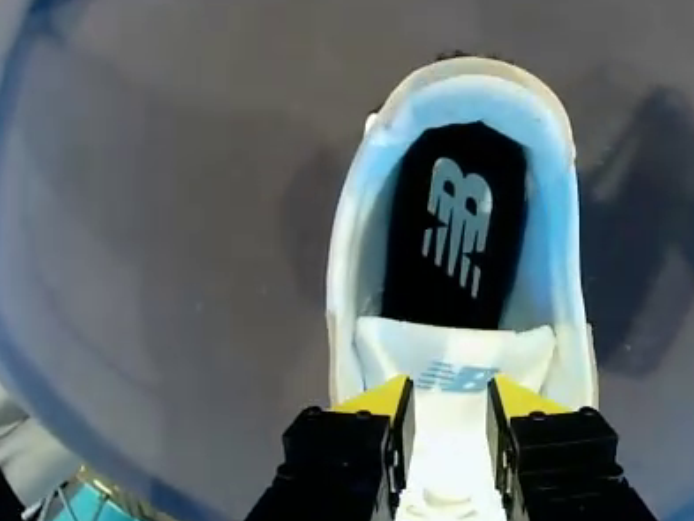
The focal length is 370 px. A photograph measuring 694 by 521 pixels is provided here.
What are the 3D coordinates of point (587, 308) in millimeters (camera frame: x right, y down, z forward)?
(143, 31, 189)

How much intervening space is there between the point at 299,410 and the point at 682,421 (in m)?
0.302

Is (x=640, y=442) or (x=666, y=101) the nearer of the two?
(x=666, y=101)

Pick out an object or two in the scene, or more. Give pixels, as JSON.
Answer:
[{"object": "insole", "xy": [461, 221]}, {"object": "tongue", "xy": [447, 468]}]

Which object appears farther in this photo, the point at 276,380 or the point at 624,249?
the point at 276,380

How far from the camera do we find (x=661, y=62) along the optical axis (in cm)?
14.7

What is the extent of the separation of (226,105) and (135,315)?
0.167 metres

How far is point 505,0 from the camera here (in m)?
0.163

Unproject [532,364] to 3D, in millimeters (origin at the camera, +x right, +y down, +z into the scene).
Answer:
(60, 36, 110)

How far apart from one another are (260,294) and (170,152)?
11.1 centimetres

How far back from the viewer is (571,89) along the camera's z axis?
0.166m

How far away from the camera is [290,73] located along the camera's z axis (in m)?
0.197

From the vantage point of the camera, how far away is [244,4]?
0.637ft

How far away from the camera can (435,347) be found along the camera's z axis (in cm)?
11.8

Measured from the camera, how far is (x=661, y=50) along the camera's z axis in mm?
145

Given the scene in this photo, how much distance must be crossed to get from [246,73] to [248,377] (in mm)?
192

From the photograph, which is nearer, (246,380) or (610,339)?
(610,339)

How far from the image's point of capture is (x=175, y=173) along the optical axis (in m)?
0.224
